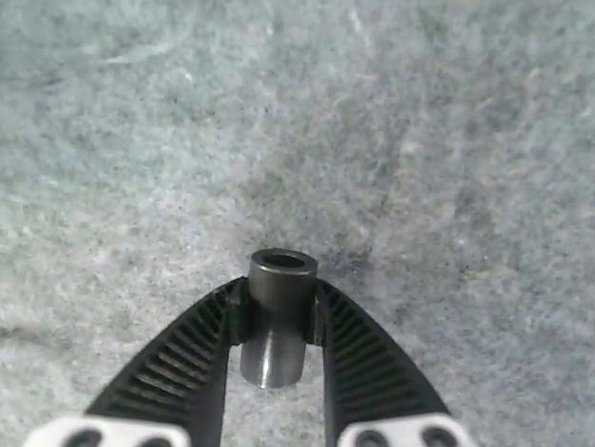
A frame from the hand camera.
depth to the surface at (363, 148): 5 inches
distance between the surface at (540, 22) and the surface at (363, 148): 2 inches
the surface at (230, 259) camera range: 5 inches
